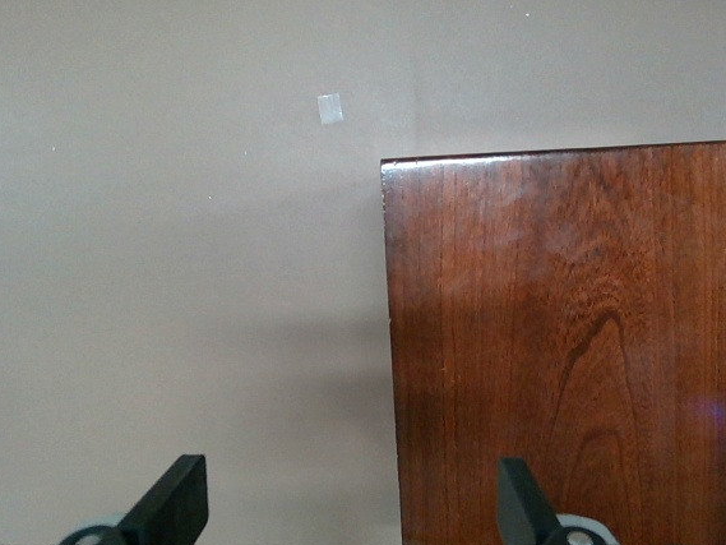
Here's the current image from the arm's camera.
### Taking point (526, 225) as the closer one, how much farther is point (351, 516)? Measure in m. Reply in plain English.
I'd say 0.265 meters.

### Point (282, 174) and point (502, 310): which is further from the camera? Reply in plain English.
Point (282, 174) sits farther back.

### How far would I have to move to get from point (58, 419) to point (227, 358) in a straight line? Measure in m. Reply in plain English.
It comes to 0.228 meters.

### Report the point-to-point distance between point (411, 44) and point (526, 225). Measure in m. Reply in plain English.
roughly 0.286 meters

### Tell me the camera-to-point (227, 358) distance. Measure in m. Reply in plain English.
That's 0.583 meters.

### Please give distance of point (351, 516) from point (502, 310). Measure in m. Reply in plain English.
Best guess: 0.390 meters.

